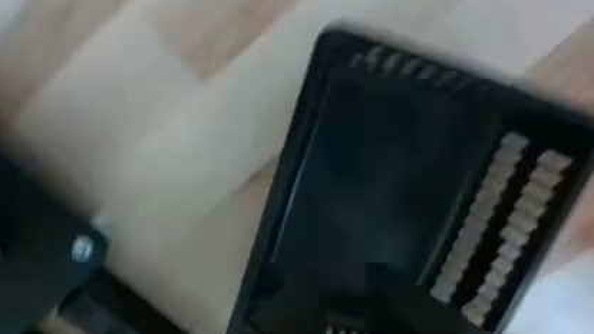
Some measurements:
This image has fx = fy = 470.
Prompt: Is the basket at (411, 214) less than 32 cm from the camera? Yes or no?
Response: Yes

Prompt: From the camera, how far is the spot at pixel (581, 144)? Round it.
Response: 17 cm

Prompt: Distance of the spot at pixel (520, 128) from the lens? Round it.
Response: 20 cm

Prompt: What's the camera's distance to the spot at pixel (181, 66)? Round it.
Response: 20 cm

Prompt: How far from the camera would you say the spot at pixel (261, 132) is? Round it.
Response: 22 cm

